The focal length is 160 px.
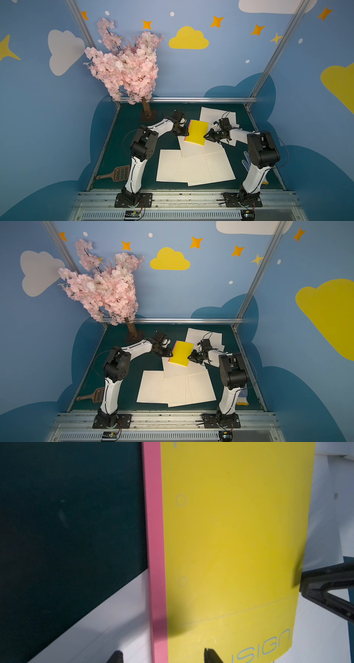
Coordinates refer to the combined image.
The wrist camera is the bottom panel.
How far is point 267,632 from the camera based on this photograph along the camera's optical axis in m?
0.15

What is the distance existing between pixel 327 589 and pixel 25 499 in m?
0.21

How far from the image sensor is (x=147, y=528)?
3.70 inches

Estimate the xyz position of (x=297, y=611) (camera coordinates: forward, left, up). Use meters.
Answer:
(0.182, -0.125, -0.059)

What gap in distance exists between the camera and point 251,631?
14.3cm

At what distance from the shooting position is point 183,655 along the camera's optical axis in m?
0.12

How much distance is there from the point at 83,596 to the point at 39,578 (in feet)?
0.07

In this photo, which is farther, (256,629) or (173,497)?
(256,629)

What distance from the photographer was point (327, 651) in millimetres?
232

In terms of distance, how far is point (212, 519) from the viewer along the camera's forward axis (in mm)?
110

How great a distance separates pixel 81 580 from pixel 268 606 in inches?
5.84

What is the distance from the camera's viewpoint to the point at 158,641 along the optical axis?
0.10 metres

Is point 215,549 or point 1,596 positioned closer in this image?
point 1,596

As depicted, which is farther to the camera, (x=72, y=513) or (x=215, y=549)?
(x=215, y=549)

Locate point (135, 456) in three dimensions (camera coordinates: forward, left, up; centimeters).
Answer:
(9.2, 2.4, 5.0)

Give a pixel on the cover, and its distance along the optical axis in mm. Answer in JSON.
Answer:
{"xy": [233, 527], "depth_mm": 119}

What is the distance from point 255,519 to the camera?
12.7 cm
